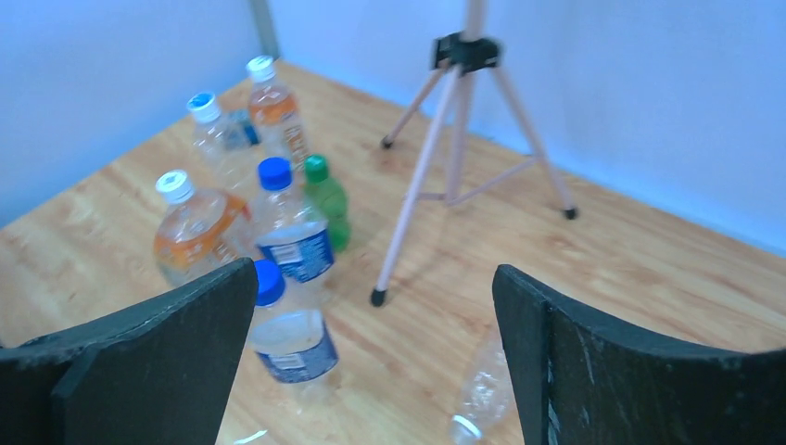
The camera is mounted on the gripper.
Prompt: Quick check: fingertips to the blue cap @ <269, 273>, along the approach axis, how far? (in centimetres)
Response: 7.3 cm ahead.

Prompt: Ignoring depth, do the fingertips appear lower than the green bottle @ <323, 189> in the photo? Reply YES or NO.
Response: YES.

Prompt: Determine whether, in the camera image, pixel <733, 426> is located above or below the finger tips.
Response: In the camera image, pixel <733, 426> is below the finger tips.

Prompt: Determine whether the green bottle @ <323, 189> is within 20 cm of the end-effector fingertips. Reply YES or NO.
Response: NO

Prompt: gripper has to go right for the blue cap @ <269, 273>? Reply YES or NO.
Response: NO

